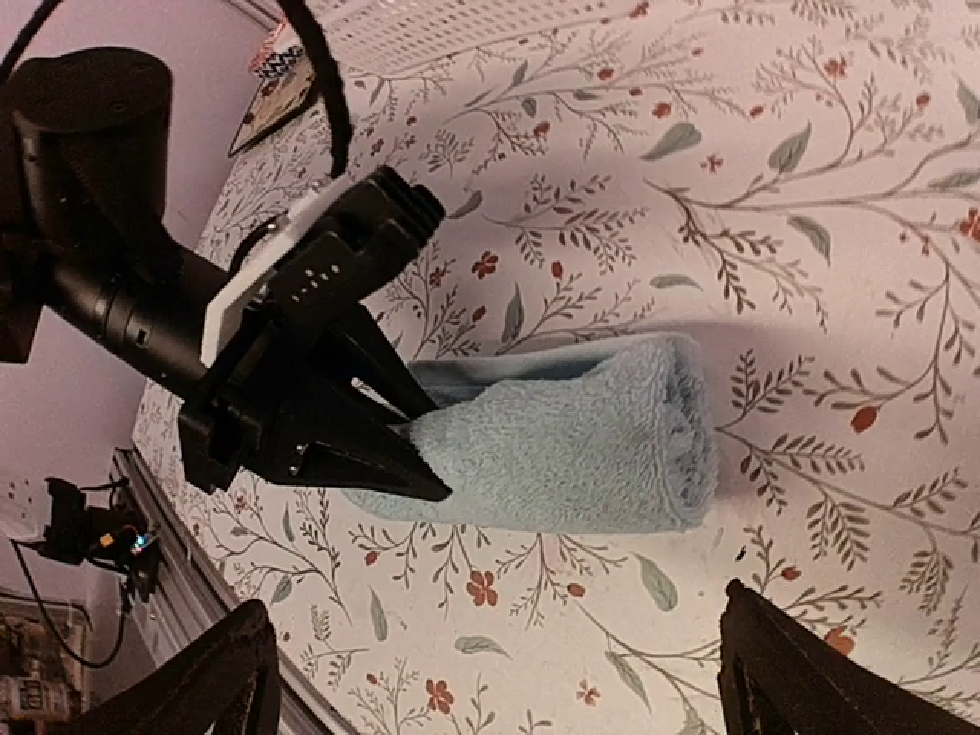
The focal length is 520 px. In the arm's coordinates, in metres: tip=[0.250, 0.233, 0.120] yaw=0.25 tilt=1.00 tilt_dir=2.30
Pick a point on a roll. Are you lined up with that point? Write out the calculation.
Roll: pixel (582, 446)
Spot straight below the gripper: (672, 592)
Gap right in the image ~ -0.007 m
Gap up in the image ~ 0.049 m
Image right, in the arm's axes = (cos(yaw), sin(yaw)) = (cos(0.25), sin(0.25)) = (0.969, 0.247)
Image up, in the arm's axes = (-sin(yaw), cos(yaw)) = (-0.247, 0.969)
Move = gap right * image right + gap up * image up = -0.007 * (0.969, 0.247) + 0.049 * (-0.247, 0.969) = (-0.019, 0.046) m
New position = tip + move = (0.250, 0.233) + (-0.019, 0.046) = (0.231, 0.279) m
Distance to move = sqrt((-0.019)**2 + 0.046**2) = 0.050 m
Lined up (within 0.02 m)? 0.050 >= 0.02, so no
